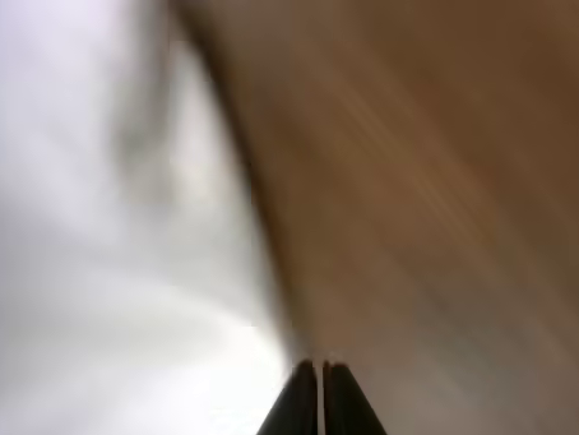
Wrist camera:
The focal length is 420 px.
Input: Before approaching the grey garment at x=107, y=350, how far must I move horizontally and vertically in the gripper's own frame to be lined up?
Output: left: 7.3 centimeters, then down: 2.2 centimeters
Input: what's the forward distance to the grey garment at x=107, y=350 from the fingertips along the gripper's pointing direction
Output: 3.4 centimeters
